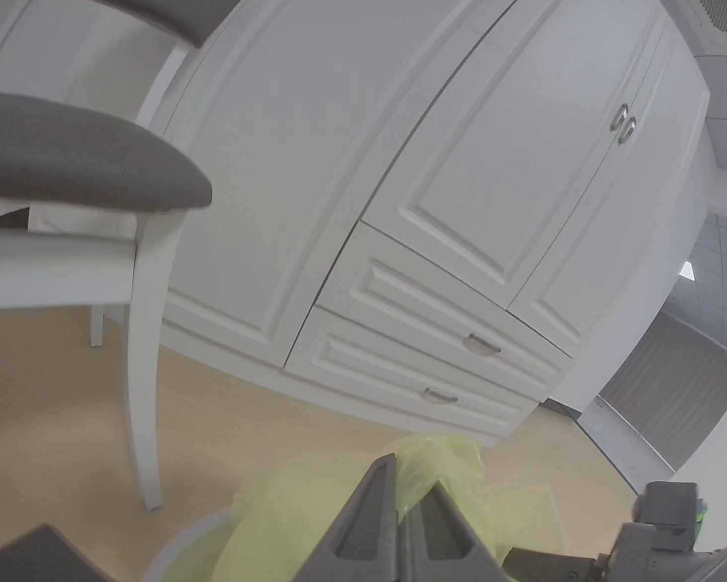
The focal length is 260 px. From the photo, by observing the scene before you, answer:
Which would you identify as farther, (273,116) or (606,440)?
(606,440)

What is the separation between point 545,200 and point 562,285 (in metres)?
0.23

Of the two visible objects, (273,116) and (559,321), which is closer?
(273,116)

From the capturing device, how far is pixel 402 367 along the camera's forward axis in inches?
23.05

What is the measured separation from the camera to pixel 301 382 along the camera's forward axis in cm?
58.4

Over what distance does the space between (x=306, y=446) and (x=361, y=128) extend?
24.44 inches

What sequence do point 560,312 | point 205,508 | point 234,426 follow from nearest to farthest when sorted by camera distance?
point 205,508 → point 234,426 → point 560,312

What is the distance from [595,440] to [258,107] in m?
2.81

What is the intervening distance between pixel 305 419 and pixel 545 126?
83.8 cm

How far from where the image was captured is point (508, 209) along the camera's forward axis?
476 millimetres

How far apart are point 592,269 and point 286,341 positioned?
0.80 m

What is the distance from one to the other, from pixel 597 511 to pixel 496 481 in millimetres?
716

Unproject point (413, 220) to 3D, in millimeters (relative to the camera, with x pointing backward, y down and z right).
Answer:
(-473, -132, 90)

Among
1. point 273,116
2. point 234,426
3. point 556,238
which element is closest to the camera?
point 273,116

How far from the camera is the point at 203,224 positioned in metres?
0.44

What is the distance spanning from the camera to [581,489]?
0.71 m

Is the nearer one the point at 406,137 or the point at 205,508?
the point at 205,508

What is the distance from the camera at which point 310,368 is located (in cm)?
56.7

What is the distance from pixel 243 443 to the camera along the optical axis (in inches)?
16.71

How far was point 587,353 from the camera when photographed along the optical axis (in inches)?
54.16

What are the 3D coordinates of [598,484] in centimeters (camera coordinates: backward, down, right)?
(-80.6, 103.2, 127.6)

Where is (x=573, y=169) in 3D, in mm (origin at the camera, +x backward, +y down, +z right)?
(-448, -295, 458)

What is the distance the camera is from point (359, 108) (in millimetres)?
401
